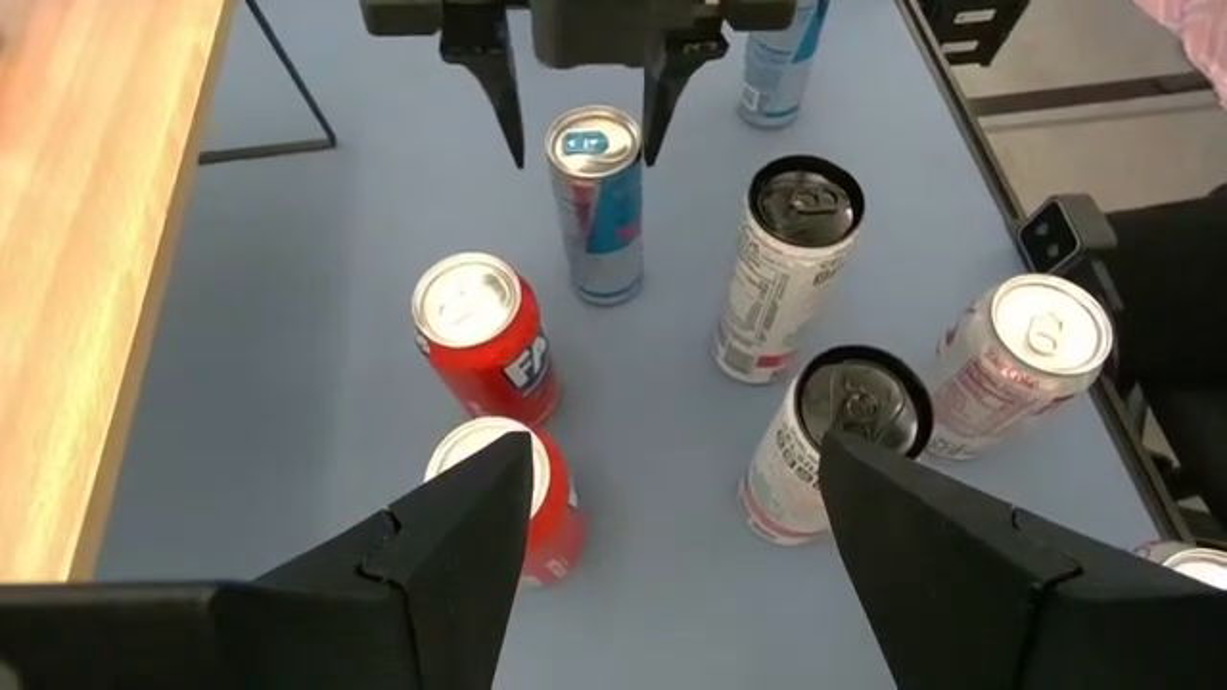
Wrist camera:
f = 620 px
The red can near [484, 344] appears at a camera distance of 11.6 in.
The estimated depth of the silver can near [1024, 347] from the camera is 11.2 in.
Edge to edge, the silver lid near [466, 294] spans 2.1 in.
